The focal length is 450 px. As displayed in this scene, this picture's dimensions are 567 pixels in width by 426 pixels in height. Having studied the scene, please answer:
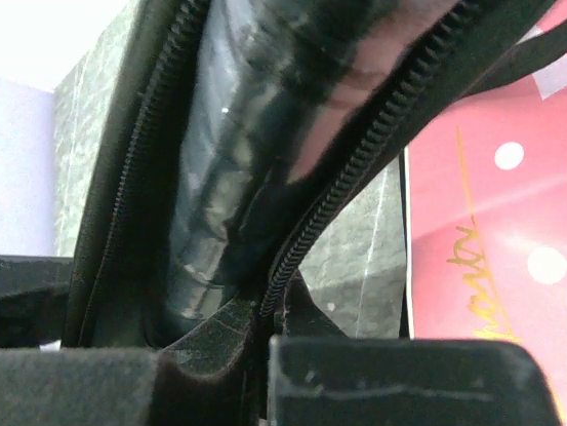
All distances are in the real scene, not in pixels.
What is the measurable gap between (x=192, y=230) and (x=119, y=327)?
0.05 metres

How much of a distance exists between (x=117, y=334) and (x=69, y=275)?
0.02m

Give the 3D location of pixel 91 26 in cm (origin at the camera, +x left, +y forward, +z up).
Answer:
(30.7, 72.3, 29.9)

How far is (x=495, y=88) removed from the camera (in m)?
0.25

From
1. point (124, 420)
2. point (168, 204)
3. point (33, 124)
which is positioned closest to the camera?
point (124, 420)

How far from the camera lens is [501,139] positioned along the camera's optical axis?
0.24 meters

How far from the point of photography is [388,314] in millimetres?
311

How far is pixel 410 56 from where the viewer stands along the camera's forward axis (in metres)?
0.07

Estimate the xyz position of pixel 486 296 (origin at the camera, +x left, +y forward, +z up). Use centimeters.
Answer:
(-11.1, 23.7, -4.5)

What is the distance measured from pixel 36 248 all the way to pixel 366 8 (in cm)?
87.7

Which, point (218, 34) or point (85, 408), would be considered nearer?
point (85, 408)

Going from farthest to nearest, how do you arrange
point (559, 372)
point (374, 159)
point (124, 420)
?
1. point (559, 372)
2. point (374, 159)
3. point (124, 420)

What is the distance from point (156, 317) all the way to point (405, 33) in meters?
0.11

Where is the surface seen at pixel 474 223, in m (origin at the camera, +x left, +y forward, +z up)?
(-0.108, 0.248, -0.006)

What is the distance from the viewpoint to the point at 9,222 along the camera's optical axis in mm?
790

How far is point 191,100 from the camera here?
0.09 meters

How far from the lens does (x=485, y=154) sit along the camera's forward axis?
24.9 cm

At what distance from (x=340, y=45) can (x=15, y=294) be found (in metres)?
0.11

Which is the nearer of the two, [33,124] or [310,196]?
[310,196]

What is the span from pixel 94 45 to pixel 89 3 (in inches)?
3.22

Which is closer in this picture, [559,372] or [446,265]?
[559,372]

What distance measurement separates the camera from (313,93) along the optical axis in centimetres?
7.5

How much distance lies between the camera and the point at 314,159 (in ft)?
0.28
